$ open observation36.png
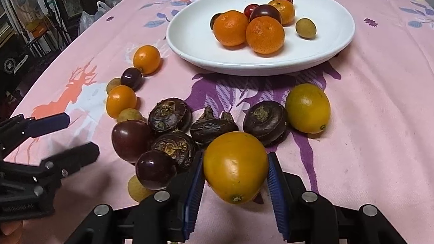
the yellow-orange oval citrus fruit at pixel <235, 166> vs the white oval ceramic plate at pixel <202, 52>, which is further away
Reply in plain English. Comparing the yellow-orange oval citrus fruit at pixel <235, 166> with the white oval ceramic plate at pixel <202, 52>, the object at greater depth is the white oval ceramic plate.
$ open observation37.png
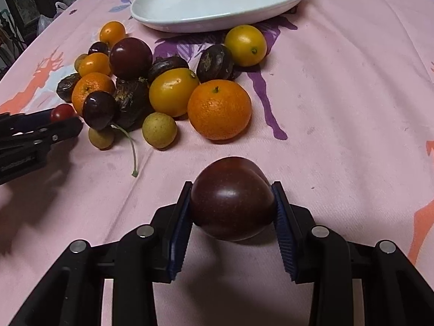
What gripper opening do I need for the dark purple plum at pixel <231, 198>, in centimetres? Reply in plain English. The span of the dark purple plum at pixel <231, 198> from edge to edge is 4.0 cm.
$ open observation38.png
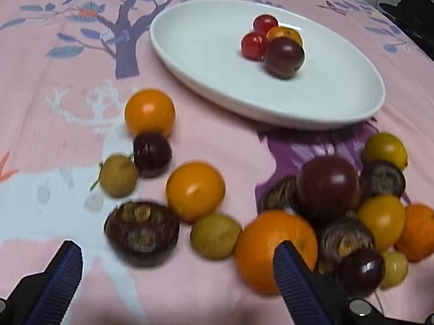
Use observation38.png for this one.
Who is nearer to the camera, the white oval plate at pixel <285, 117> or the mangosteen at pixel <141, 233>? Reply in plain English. Out of the white oval plate at pixel <285, 117> and the mangosteen at pixel <141, 233>, closest to the camera is the mangosteen.
